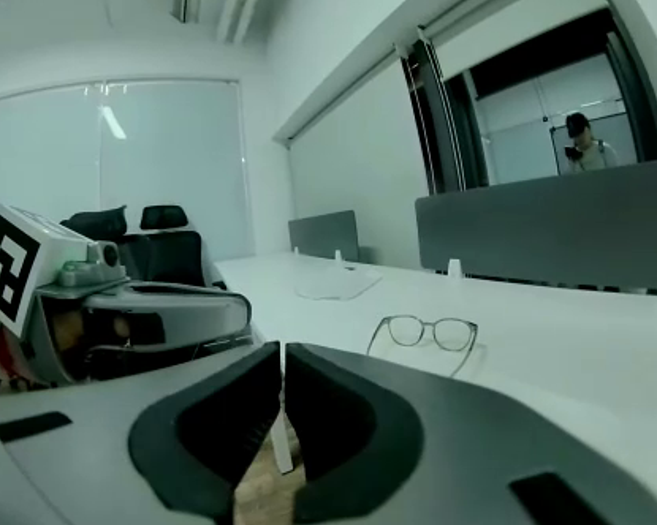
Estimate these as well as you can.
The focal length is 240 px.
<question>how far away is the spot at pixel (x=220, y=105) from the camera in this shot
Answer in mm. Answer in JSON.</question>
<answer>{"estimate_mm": 1624}</answer>
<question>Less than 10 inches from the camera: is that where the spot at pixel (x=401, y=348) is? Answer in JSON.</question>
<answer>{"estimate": false}</answer>
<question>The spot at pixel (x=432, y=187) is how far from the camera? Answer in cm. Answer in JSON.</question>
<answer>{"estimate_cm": 99.8}</answer>
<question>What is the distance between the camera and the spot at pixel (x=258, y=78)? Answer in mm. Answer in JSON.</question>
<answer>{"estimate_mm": 1746}</answer>
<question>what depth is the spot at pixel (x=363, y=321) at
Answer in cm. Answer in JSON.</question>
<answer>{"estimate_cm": 53.4}</answer>
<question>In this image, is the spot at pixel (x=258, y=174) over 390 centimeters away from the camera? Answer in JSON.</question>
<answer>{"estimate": false}</answer>
